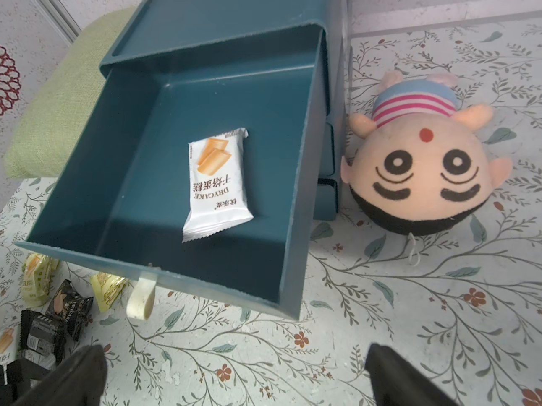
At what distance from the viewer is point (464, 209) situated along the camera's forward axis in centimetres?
26.8

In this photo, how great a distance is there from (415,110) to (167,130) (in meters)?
0.256

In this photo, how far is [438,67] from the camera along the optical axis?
433 mm

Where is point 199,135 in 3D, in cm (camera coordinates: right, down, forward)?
(-6.6, -5.8, 25.1)

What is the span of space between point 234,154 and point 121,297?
28.8 cm

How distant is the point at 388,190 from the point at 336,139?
0.216ft

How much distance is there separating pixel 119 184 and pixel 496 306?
14.01 inches

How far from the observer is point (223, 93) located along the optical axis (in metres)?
0.264

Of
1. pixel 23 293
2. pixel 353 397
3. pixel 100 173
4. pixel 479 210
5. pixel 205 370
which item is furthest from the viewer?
pixel 23 293

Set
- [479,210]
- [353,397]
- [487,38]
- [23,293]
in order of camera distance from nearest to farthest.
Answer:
[353,397] → [479,210] → [23,293] → [487,38]

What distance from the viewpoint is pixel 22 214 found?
1.677 ft

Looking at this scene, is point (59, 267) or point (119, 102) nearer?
point (119, 102)

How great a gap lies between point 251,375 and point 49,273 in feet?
1.161

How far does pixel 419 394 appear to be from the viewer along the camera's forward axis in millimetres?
79

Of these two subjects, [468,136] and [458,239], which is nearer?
[468,136]

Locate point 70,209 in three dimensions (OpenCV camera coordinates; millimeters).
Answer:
(-158, 5, 202)

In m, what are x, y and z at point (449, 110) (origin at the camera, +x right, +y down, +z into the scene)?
(0.182, -0.090, 0.319)

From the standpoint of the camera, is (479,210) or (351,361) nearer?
(351,361)

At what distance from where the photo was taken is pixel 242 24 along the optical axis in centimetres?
19.2

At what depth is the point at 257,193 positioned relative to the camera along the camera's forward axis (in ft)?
0.692

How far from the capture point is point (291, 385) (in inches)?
11.00

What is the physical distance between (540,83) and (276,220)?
1.278 ft

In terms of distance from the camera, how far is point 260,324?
0.312 metres
